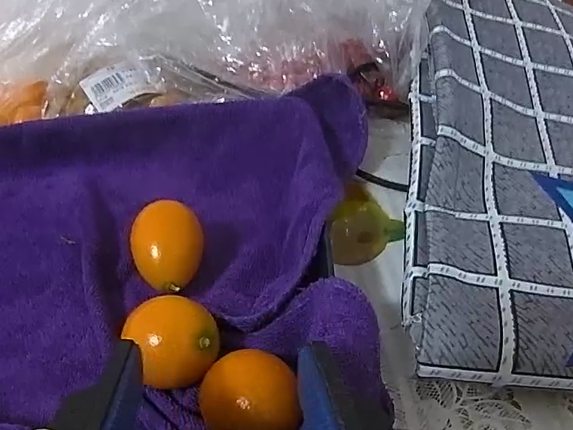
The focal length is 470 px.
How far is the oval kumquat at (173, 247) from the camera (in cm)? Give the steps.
True size ≈ 3.2 cm
Edge pixels: (129, 247), (204, 247)
Size in the image = 204 - 129 = 75 px
Depth = focal length × true size / size in the image = 470 × 3.2 / 75 = 20.1 cm
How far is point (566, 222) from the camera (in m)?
0.172
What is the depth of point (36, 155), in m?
0.287
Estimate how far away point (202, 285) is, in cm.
19.7
